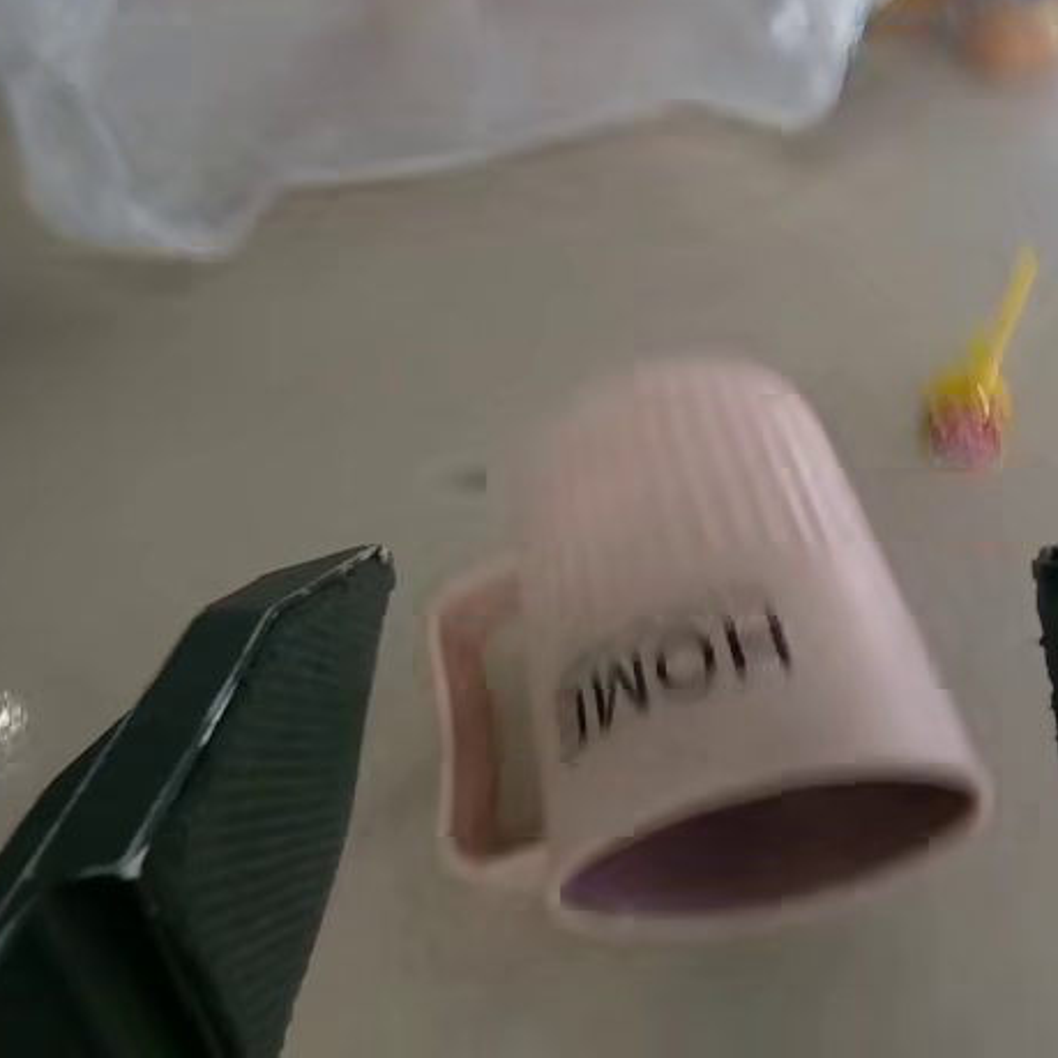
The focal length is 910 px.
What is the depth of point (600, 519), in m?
0.178
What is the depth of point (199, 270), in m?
0.314
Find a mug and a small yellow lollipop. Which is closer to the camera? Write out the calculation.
Mug: at (754, 752), depth ≈ 14.1 cm
Small yellow lollipop: at (969, 406), depth ≈ 26.0 cm
Compare the depths: 14.1 < 26.0
Closer: mug
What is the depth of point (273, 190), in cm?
34.3
